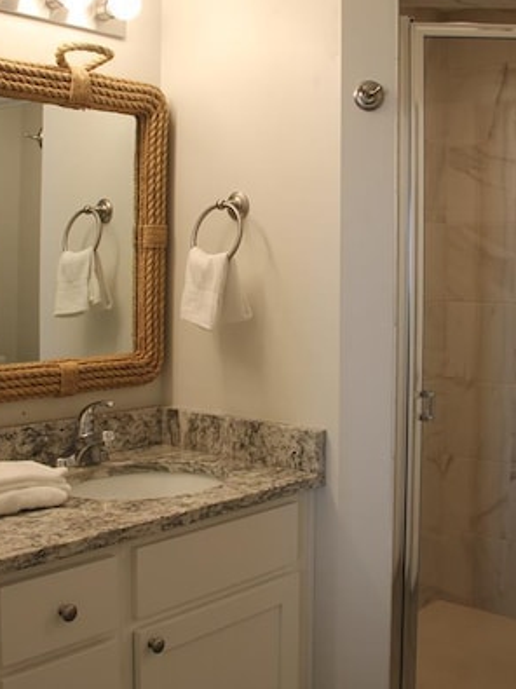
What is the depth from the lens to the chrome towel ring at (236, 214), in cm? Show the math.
Edges: (245, 195), (229, 257)
Real span across the line of sight ≈ 16.5 cm
Span in the image = sqrt((245 - 229)^2 + (257 - 195)^2) = 64 px
Focal length ≈ 840 px
Depth = focal length * real span / span in the image = 840 * 16.5 / 64 = 216.6 cm
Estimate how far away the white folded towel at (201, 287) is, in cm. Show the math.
Edges: (209, 252), (197, 325)
Real span across the line of sight ≈ 18.4 cm
Span in the image = sqrt((209 - 197)^2 + (325 - 252)^2) = 74 px
Depth = focal length * real span / span in the image = 840 * 18.4 / 74 = 208.9 cm
